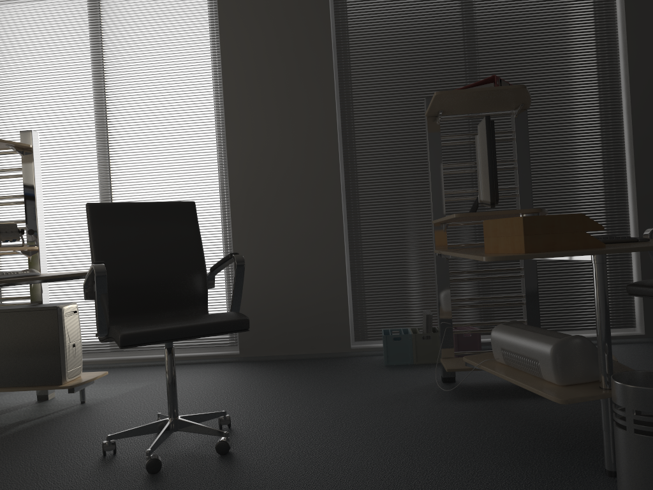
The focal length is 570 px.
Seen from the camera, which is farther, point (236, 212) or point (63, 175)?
point (63, 175)

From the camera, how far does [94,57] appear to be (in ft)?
14.1

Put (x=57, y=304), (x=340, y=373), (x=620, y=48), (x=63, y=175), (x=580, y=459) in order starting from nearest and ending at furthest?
(x=580, y=459)
(x=57, y=304)
(x=340, y=373)
(x=620, y=48)
(x=63, y=175)

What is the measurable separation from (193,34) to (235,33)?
417mm

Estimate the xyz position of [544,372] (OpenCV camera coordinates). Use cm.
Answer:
(74, 44, 193)

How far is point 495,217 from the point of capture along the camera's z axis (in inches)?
100

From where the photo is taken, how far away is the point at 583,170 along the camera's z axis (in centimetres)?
393

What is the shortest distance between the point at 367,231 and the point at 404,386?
1.30m

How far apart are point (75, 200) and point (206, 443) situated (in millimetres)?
2685

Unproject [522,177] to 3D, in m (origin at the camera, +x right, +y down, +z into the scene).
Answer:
(1.06, -0.37, 3.06)

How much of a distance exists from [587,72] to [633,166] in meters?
0.72

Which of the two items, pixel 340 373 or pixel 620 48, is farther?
pixel 620 48

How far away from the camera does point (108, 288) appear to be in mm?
2394

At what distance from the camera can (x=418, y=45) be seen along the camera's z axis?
4013 millimetres

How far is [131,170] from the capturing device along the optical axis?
169 inches

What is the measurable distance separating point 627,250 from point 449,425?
108 centimetres

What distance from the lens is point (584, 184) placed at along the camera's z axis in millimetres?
3934

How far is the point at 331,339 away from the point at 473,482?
222 centimetres

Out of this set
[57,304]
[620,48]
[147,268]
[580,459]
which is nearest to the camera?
[580,459]

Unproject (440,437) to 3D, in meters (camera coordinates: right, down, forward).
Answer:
(0.46, 0.77, 2.26)

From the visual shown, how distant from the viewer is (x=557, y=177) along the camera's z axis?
3.95m

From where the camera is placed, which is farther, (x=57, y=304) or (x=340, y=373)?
(x=340, y=373)

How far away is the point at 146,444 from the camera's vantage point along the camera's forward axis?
2398 millimetres
